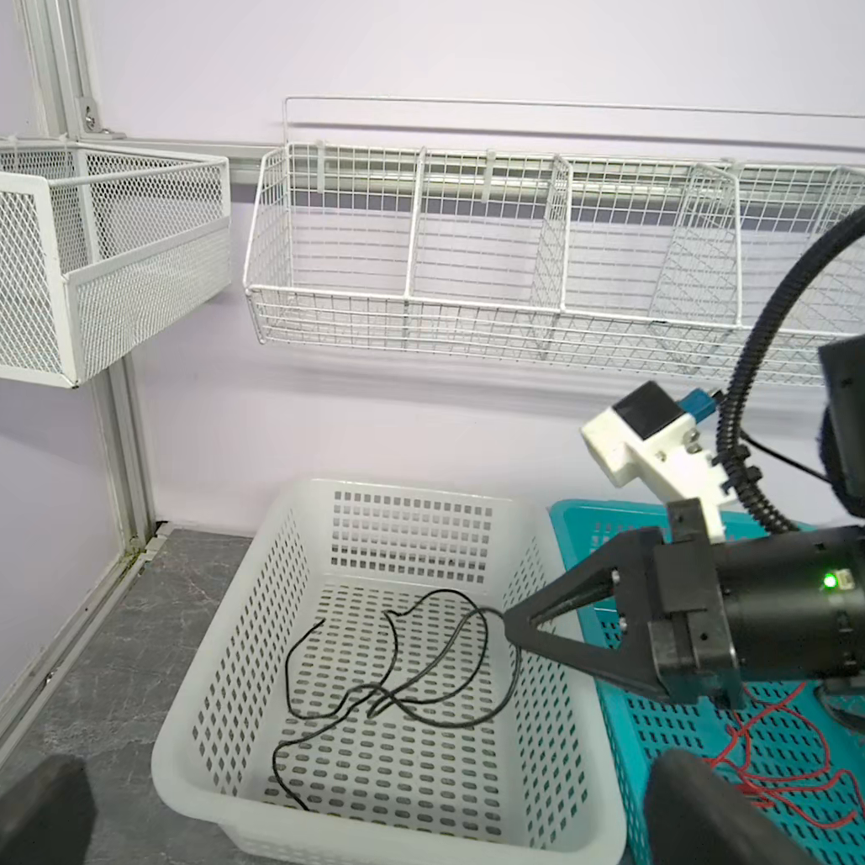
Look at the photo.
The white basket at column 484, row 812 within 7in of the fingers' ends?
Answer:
No.
